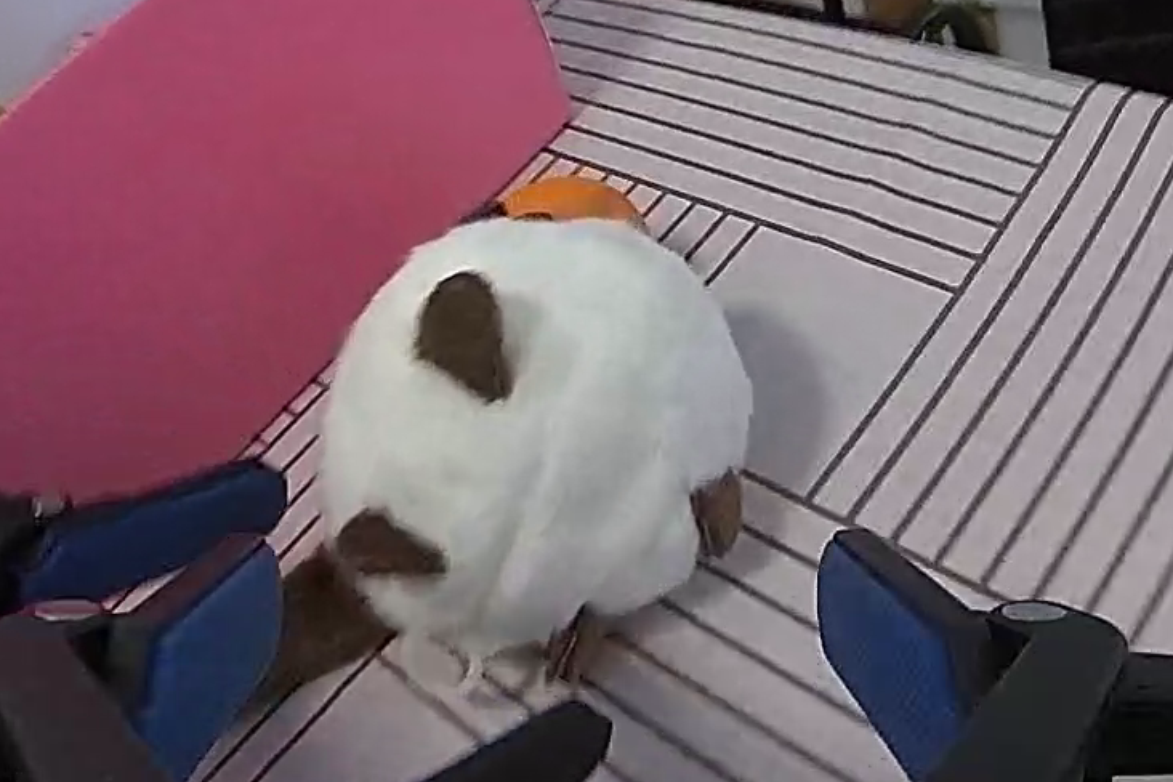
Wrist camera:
Going straight from the plush toy near [539, 404] to the pink box near [253, 28] covers 13 cm.
The real-world width of the plush toy near [539, 404] is close to 8 cm.
